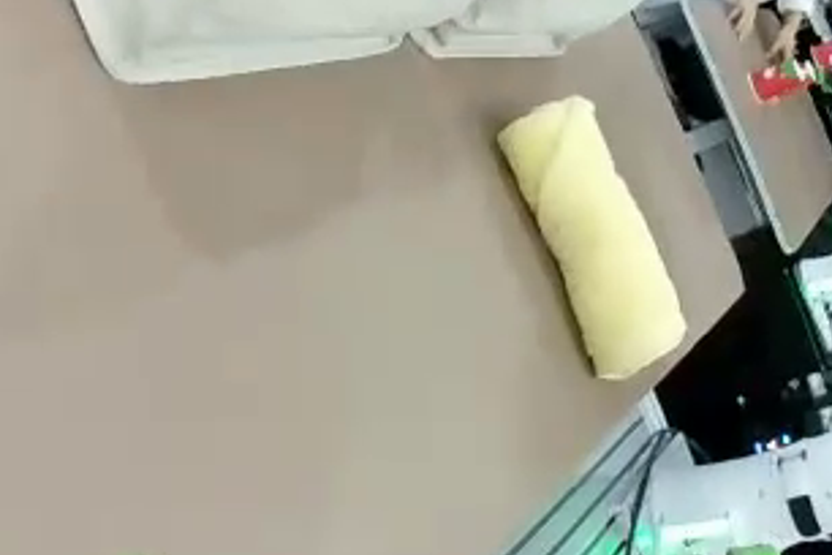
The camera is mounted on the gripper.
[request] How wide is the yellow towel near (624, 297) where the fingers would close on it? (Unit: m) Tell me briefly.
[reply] The width of the yellow towel near (624, 297) is 0.075 m.
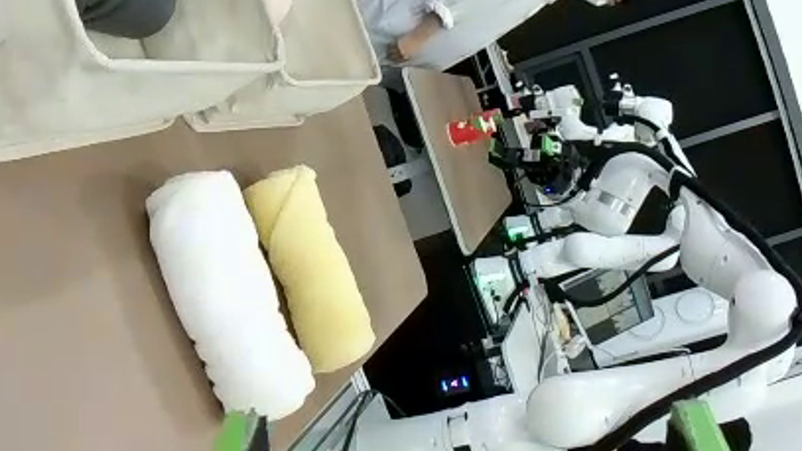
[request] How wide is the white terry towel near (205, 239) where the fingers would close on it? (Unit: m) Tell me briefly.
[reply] The width of the white terry towel near (205, 239) is 0.082 m.
